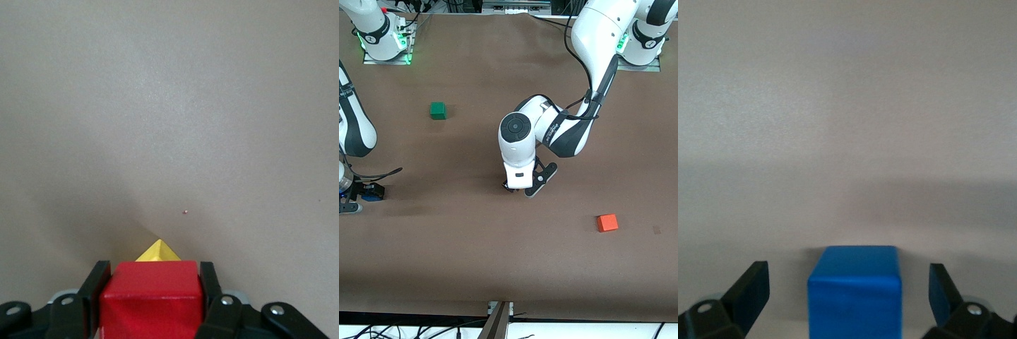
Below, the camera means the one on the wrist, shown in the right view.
- the small bright blue matte cube located at 854,291 camera depth: 140 mm.
- the small bright blue matte cube located at 854,291 side-to-side offset: Right: 3 mm.
